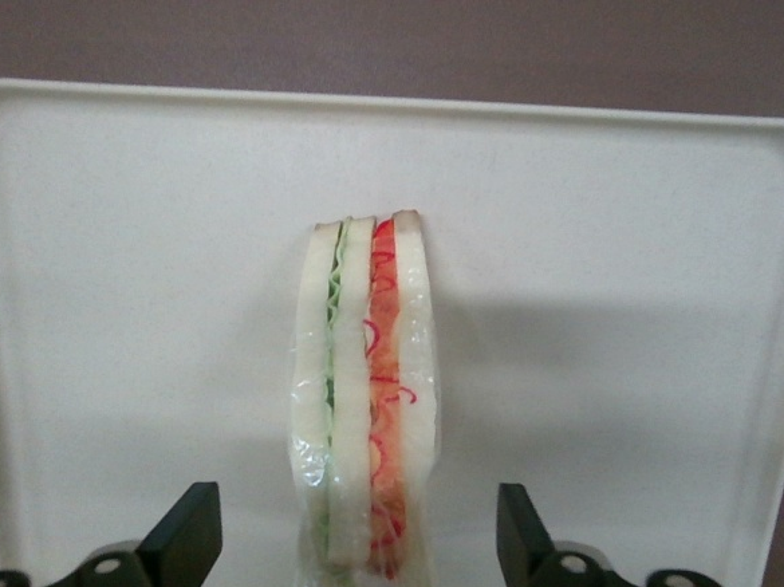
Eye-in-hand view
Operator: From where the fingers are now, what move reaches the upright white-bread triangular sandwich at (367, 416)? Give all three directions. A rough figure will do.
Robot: 0 centimeters right; 2 centimeters up; 1 centimeter forward.
